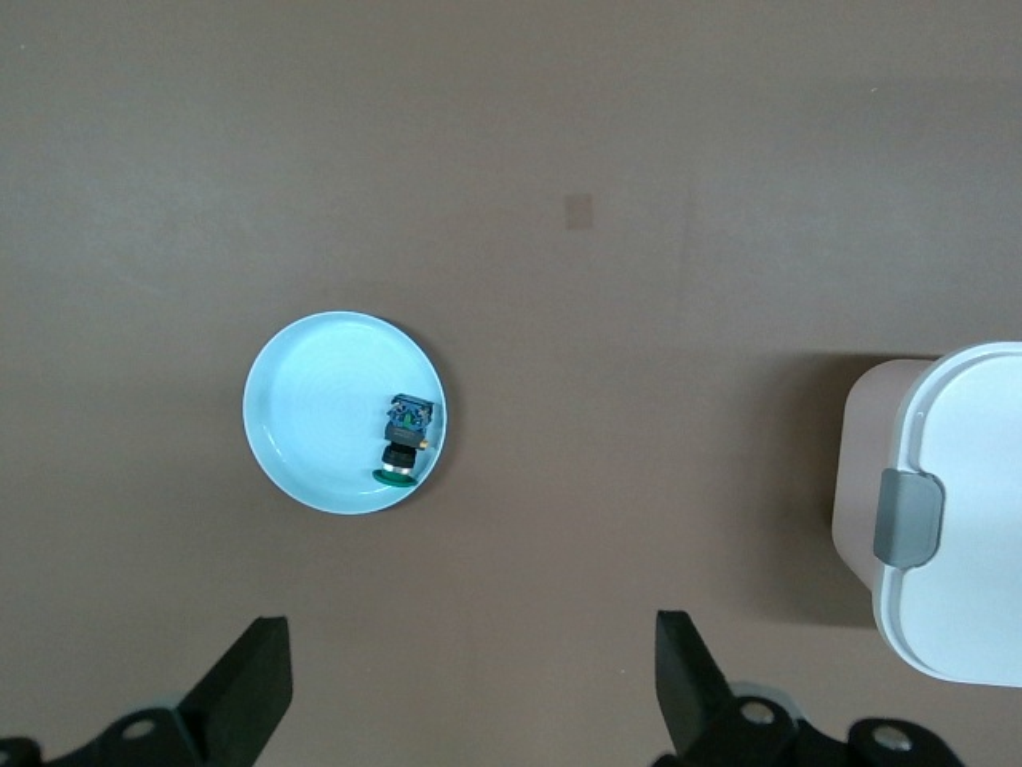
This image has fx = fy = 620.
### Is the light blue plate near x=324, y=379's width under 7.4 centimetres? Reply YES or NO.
NO.

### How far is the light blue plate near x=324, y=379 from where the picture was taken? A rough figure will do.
About 0.56 metres from the camera.

